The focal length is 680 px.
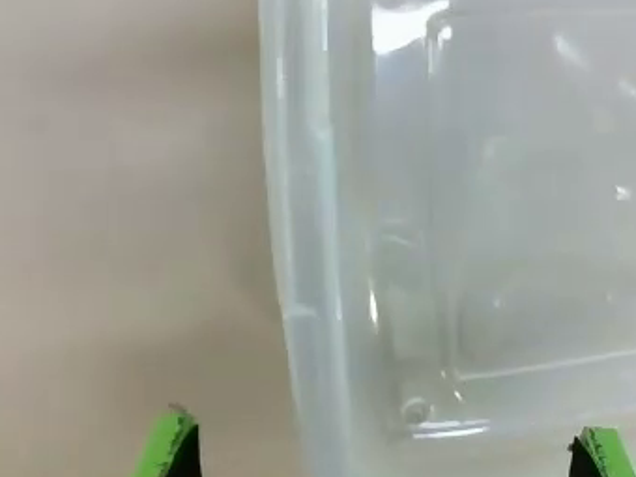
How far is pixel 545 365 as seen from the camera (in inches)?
8.36

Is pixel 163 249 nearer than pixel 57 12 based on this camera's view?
No

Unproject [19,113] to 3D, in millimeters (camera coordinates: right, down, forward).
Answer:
(-82, -35, 172)

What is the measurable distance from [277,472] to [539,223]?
11.5 centimetres

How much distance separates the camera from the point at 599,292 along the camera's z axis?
0.682 feet

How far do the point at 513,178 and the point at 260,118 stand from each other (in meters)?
0.076

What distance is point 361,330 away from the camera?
20.0 centimetres

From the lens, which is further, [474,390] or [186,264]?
[474,390]

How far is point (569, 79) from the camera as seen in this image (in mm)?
188

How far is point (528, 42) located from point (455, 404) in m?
0.116

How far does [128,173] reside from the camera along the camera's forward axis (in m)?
0.181

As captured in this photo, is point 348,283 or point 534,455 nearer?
point 348,283

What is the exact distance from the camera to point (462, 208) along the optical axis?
0.195m

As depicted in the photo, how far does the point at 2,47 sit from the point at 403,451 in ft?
0.570

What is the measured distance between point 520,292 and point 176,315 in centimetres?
10.5

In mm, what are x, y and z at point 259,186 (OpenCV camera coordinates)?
(-16, -14, 186)

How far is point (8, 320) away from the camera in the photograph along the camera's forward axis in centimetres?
18.7

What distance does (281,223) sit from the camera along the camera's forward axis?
18.9cm

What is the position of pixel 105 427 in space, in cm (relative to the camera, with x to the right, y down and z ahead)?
(-6.7, 5.8, 20.0)

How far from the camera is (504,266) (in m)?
0.201

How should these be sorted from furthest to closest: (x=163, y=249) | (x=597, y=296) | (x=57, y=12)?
1. (x=597, y=296)
2. (x=163, y=249)
3. (x=57, y=12)

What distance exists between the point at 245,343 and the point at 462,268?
2.69 inches

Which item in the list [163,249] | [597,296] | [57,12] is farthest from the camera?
[597,296]
